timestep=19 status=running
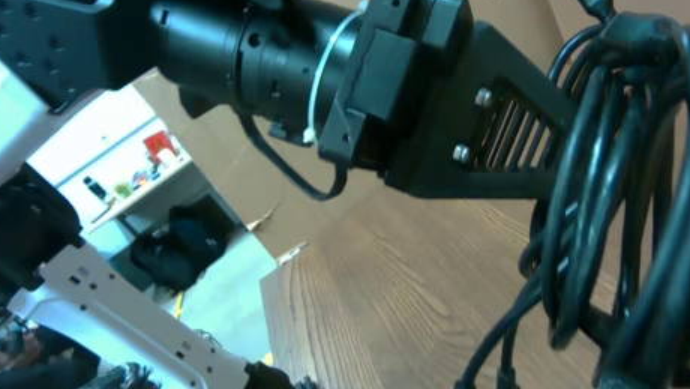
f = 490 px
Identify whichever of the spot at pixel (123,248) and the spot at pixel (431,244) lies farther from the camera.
The spot at pixel (123,248).

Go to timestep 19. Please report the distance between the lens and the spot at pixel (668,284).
3.7 inches.

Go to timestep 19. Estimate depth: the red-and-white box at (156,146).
148.6 inches.

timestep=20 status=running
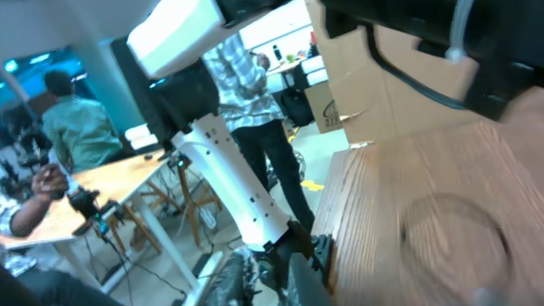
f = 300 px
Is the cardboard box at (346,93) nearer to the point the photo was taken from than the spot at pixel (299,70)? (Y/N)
Y.

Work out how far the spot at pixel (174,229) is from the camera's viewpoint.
96.1 inches.

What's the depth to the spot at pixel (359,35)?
31.8 inches.

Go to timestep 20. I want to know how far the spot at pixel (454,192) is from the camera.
23.7 inches.

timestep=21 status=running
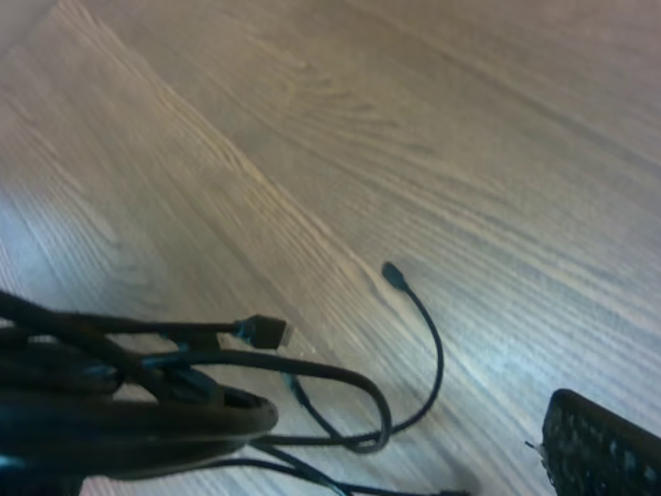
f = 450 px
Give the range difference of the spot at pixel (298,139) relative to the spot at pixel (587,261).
4.8 inches.

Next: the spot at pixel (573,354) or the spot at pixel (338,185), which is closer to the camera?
The spot at pixel (573,354).

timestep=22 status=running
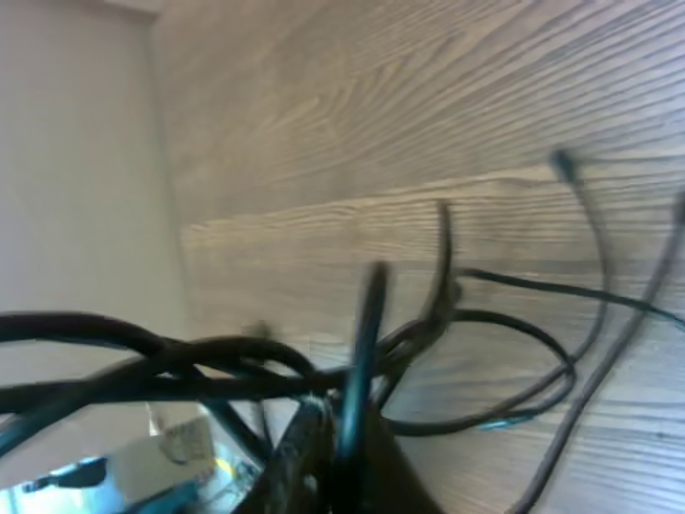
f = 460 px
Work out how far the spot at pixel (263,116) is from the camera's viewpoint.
24.5 inches.

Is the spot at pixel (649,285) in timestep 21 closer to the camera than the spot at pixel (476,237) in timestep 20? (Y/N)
Y.

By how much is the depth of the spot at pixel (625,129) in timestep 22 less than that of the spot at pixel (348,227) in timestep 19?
27.7 inches.

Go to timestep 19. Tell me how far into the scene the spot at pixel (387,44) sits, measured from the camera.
6.2 inches.

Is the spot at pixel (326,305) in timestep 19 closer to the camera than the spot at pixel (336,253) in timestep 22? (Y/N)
N.

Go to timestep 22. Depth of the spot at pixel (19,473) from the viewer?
29.7 inches.

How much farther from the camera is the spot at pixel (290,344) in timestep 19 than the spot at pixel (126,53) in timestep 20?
17.2 inches.

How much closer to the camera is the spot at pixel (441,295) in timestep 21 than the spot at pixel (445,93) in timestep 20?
17.4 inches.

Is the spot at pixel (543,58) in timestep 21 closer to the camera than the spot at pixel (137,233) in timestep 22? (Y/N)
Y.

